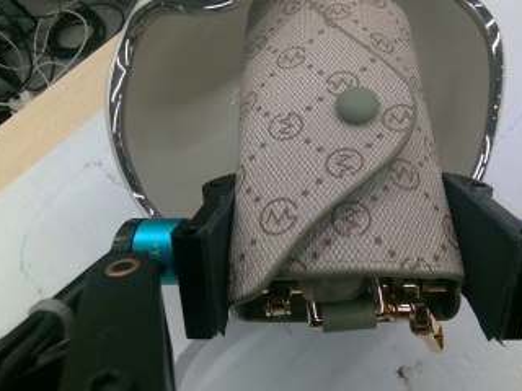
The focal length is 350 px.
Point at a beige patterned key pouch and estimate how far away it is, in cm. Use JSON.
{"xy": [343, 217], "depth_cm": 8.8}
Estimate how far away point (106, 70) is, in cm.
27.2
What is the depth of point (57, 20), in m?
1.195
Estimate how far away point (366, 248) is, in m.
0.085
